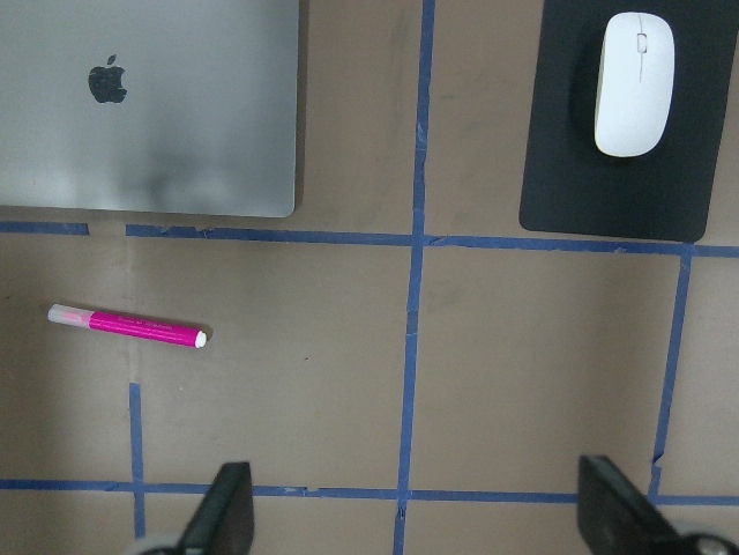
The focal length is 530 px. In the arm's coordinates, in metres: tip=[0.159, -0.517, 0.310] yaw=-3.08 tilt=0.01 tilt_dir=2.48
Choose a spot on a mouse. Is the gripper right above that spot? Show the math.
Mouse: at (637, 54)
Where the gripper would land: (384, 308)
Error right in the picture ~ 0.202 m
Error up in the picture ~ 0.203 m
Picture right, in the arm's axes = (cos(yaw), sin(yaw)) = (cos(-3.08), sin(-3.08)) = (-0.998, -0.062)
Picture up, in the arm's axes = (-sin(yaw), cos(yaw)) = (0.062, -0.998)
Move = error right * picture right + error up * picture up = 0.202 * (-0.998, -0.062) + 0.203 * (0.062, -0.998) = (-0.189, -0.215) m
Target = tip + move = (0.159, -0.517) + (-0.189, -0.215) = (-0.030, -0.732) m
Distance to move = sqrt((-0.189)**2 + (-0.215)**2) = 0.286 m
Lined up (within 0.02 m)? 0.286 >= 0.02, so no
